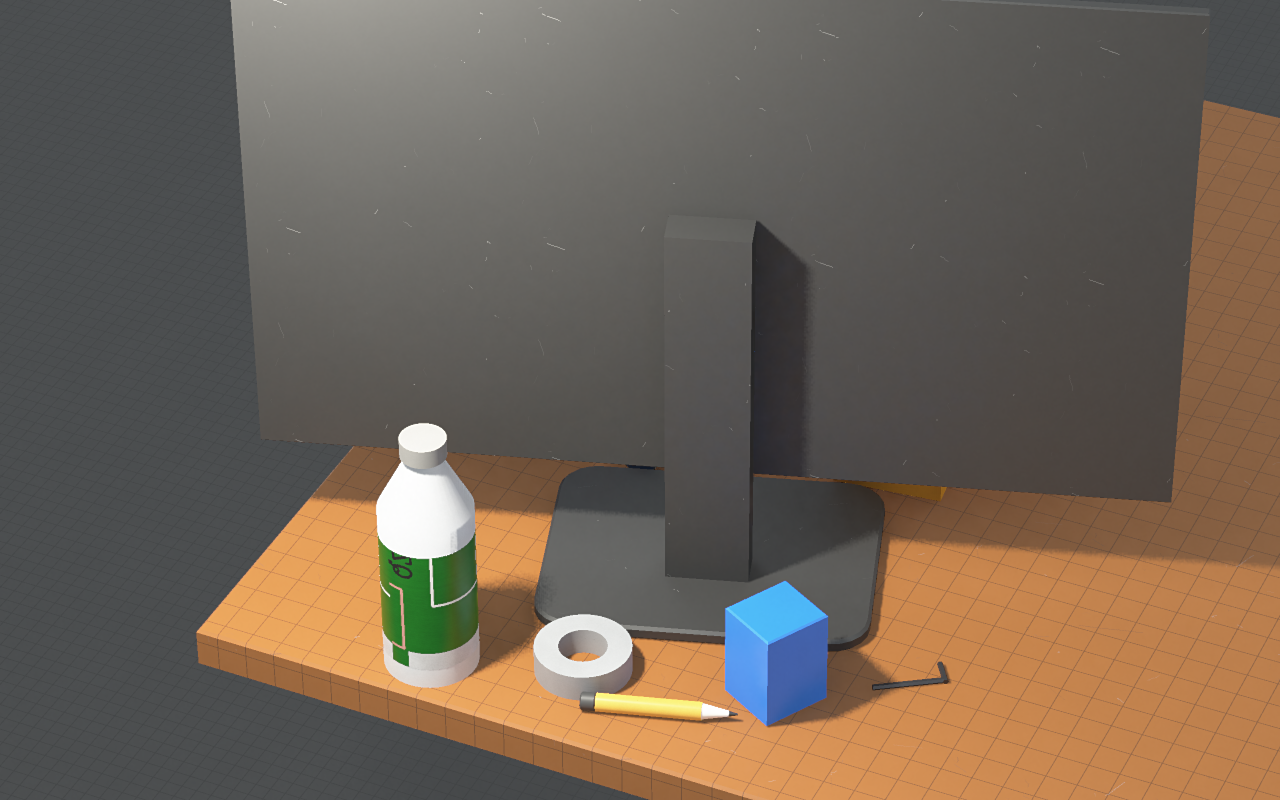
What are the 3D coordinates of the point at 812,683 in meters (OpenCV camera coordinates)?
(0.109, 0.180, 2.912)

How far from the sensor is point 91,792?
3924 mm

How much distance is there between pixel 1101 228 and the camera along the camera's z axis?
2.84 m

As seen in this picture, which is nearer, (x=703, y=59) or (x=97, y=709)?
(x=703, y=59)

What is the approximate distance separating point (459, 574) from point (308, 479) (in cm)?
139.3

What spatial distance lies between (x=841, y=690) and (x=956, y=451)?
17.1 centimetres

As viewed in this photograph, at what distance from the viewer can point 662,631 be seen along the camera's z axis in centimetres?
297.1

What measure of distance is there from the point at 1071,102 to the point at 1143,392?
0.727ft

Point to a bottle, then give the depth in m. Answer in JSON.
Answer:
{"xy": [427, 565], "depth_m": 2.880}

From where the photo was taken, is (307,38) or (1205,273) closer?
(307,38)

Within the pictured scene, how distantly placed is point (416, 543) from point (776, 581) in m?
0.27

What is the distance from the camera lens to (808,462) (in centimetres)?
297.6

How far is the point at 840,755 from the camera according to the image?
9.463 ft

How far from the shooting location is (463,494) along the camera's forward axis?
2880 mm

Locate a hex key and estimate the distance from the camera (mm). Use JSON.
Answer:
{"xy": [915, 682], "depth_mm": 2936}

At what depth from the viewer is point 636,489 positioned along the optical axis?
3.09 metres

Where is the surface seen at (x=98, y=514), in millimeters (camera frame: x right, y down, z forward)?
(-499, 105, 4233)

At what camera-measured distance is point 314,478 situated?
4275mm

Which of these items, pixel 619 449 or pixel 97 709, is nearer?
pixel 619 449
